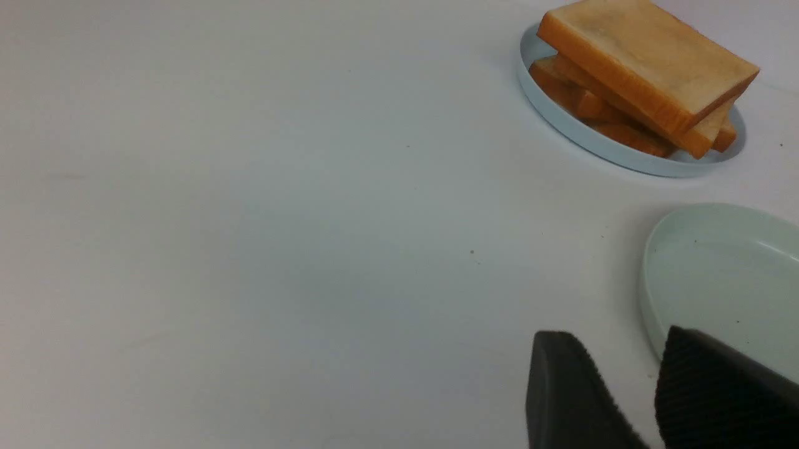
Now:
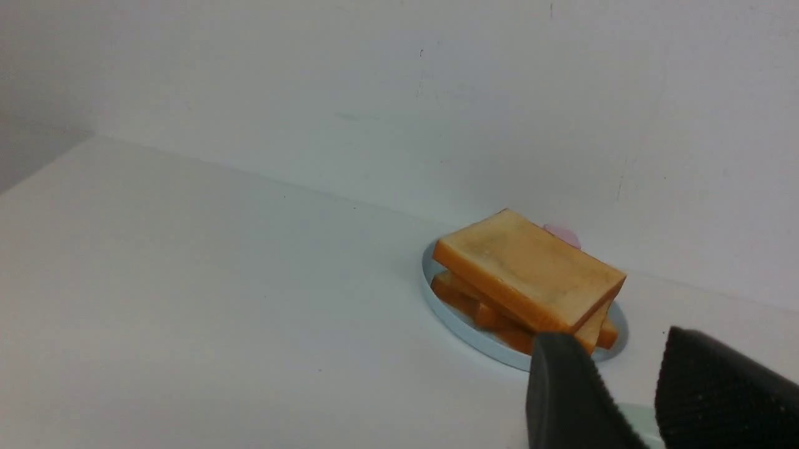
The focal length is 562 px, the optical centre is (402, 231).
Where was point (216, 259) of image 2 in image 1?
[298, 28]
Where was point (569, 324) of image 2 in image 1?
[692, 113]
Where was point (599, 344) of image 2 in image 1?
[715, 144]
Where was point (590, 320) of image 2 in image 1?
[712, 114]
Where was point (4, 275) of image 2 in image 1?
[85, 26]
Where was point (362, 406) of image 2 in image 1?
[453, 183]
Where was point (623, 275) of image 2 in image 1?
[756, 69]
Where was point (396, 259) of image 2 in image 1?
[489, 45]
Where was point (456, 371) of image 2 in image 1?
[552, 160]
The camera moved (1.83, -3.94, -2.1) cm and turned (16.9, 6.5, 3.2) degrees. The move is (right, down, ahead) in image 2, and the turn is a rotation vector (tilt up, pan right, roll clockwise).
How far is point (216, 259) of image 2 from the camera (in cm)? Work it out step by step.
Match in image 1: (298, 28)
Lens distortion: small
With the camera's turn undone = (298, 28) rotated by (-16.9, -6.5, -3.2) degrees = (232, 207)
Parallax in y = 207 - 259 = -52 px
Pixels from centre = 207 - 231 = -24 px
Depth = (focal length * move down - pixels from centre * move ahead) / parallax = (562 * (-3.94) - (-24) * (-2.1)) / (-52) = (-2214.28 - 50.4) / (-52) = -2264.68 / (-52) = 43.6 cm
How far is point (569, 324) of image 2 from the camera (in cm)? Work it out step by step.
Match in image 1: (692, 113)
Lens distortion: small
With the camera's turn undone = (692, 113) rotated by (-16.9, -6.5, -3.2) degrees = (608, 269)
Parallax in y = 269 - 324 = -55 px
Pixels from centre = 269 - 231 = 38 px
Depth = (focal length * move down - pixels from centre * move ahead) / parallax = (562 * (-3.94) - 38 * (-2.1)) / (-55) = (-2214.28 - (-79.8)) / (-55) = -2134.48 / (-55) = 38.8 cm
